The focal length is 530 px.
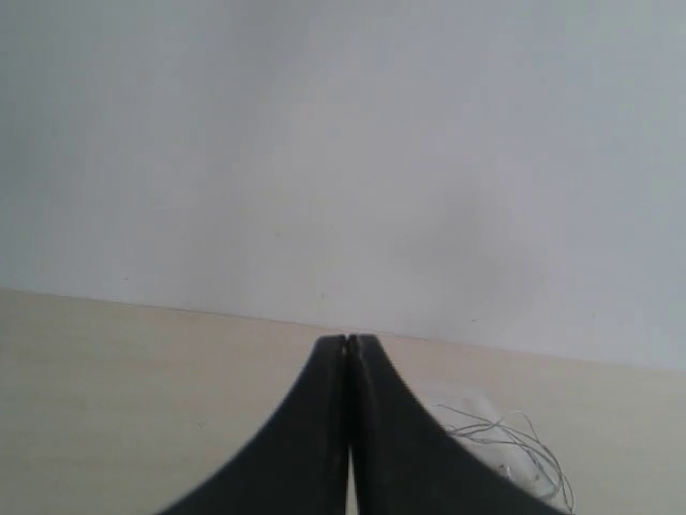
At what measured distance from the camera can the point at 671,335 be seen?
35.93 inches

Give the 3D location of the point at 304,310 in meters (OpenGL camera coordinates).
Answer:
(-0.050, -0.108, -0.735)

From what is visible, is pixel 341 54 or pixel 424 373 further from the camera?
pixel 424 373

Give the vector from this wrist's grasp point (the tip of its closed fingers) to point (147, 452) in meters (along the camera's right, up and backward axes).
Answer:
(-0.162, -0.149, -0.321)

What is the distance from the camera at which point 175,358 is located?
583mm

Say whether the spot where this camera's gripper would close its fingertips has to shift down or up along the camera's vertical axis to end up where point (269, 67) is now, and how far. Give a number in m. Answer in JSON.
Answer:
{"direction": "up", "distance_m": 0.223}

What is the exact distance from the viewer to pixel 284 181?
661 millimetres

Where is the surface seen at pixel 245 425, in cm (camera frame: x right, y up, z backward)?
(-9.1, -18.3, -50.6)

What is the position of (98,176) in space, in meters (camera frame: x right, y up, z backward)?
(-0.278, 0.065, -0.609)

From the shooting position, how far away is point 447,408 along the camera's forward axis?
0.627 m

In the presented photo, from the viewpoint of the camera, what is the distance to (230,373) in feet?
1.903

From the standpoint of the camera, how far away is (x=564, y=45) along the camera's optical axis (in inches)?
26.82

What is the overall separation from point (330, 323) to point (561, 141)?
0.408 meters

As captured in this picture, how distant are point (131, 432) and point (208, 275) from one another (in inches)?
10.05

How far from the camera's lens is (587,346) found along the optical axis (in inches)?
34.48

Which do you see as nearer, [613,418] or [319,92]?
[319,92]

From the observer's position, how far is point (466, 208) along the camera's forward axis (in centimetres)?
73.4

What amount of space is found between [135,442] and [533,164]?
23.21 inches

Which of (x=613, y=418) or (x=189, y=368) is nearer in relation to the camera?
(x=189, y=368)

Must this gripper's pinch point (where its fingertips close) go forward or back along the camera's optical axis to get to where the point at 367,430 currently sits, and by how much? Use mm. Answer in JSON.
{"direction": "back", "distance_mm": 39}

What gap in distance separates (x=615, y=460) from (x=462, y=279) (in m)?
0.287

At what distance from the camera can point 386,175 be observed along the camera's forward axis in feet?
2.262

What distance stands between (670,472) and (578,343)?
27.4 cm

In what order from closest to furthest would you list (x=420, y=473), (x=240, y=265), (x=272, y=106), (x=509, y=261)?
1. (x=420, y=473)
2. (x=272, y=106)
3. (x=240, y=265)
4. (x=509, y=261)

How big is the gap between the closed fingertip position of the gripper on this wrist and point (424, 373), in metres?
0.602

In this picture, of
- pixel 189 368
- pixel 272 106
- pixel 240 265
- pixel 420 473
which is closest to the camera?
pixel 420 473

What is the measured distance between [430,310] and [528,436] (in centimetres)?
22.3
